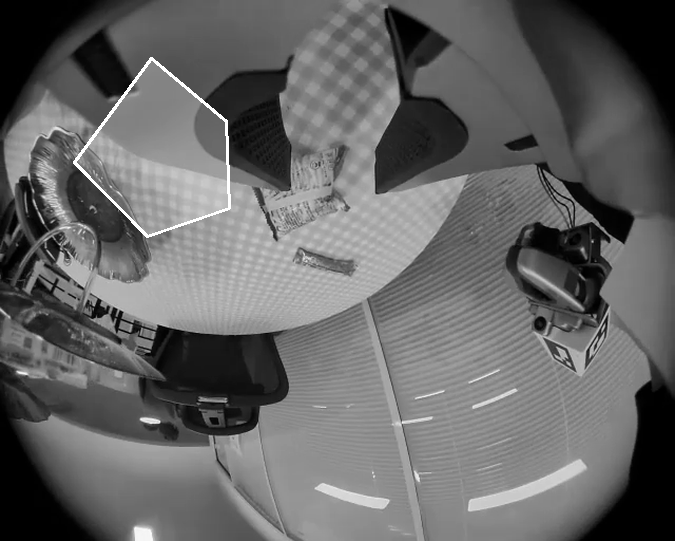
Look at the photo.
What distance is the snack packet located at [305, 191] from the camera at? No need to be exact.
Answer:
13 cm.
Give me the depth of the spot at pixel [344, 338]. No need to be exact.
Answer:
69 cm.
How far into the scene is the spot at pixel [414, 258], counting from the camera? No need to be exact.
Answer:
34 cm.
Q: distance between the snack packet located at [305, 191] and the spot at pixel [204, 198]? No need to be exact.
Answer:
13 cm.
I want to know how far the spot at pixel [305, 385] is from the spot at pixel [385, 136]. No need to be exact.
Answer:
97 cm.
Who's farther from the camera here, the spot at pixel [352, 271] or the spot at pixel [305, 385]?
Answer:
The spot at pixel [305, 385].
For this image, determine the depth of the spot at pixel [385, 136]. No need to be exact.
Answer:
7 cm.
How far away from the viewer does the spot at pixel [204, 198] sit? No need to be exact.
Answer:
14 cm.
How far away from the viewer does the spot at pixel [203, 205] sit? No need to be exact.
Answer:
15 cm.
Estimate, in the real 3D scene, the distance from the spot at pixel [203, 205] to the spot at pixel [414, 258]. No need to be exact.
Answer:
39 cm.
